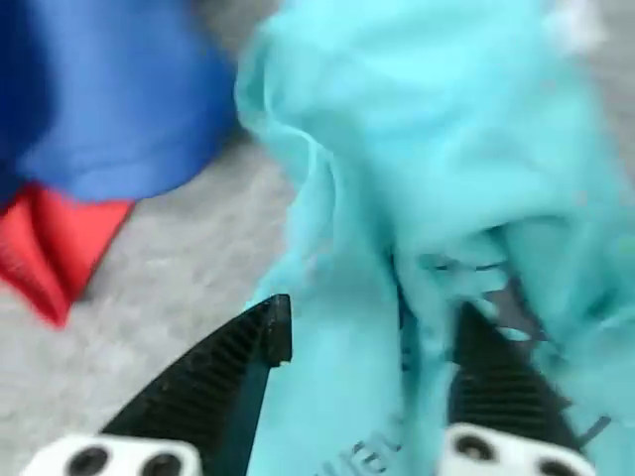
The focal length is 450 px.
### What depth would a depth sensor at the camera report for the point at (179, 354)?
7.1 in

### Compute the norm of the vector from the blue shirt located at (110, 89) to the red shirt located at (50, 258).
2.8 in

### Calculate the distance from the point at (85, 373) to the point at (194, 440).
5.0 in

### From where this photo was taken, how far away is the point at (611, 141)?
5.8 in

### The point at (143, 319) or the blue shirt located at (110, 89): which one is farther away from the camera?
The point at (143, 319)

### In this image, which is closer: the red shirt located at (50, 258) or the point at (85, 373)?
The red shirt located at (50, 258)

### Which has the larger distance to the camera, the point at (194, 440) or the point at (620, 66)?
The point at (620, 66)

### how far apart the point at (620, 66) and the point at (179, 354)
7.2 in

